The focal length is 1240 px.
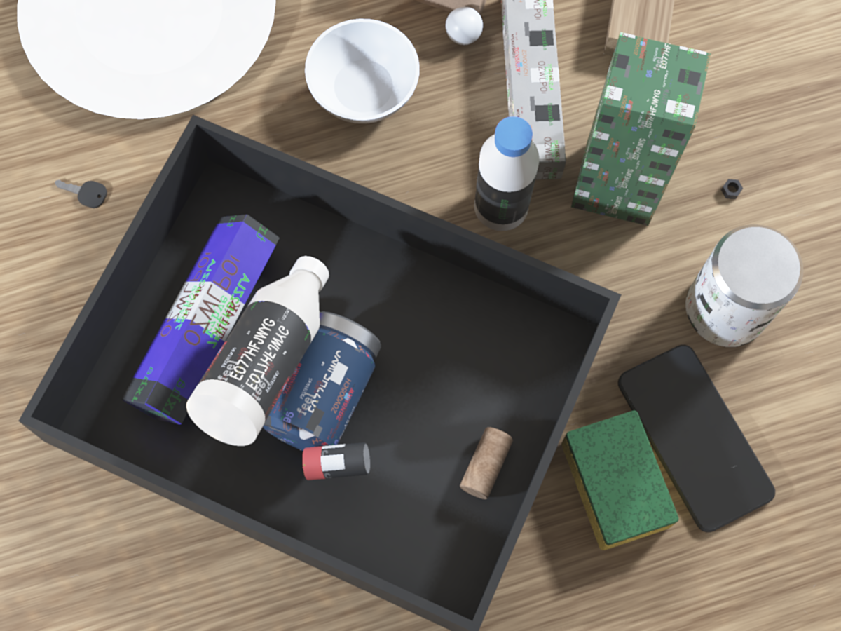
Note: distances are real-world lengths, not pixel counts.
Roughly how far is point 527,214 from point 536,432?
0.672 ft

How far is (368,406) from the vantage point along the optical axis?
1.074 m

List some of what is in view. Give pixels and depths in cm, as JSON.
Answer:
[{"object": "bottle", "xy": [259, 356], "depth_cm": 95.2}, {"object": "box", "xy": [200, 317], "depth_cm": 104.0}]

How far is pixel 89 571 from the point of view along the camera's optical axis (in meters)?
1.030

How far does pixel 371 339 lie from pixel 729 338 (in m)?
0.309

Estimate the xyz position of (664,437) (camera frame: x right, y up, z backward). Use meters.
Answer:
(0.209, -0.104, -1.062)

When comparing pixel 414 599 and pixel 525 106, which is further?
pixel 525 106

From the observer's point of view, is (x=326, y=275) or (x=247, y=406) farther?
(x=326, y=275)

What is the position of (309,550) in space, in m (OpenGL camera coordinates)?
(-0.086, -0.181, -0.963)

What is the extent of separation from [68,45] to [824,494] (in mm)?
798

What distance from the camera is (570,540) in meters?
1.042

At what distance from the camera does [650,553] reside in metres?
1.039

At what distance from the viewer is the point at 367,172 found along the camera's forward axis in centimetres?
114.7

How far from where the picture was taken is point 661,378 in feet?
3.539

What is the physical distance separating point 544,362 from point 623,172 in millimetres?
178

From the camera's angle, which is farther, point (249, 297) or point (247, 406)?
point (249, 297)

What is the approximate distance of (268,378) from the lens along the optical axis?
0.950 m

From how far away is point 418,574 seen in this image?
102.9cm
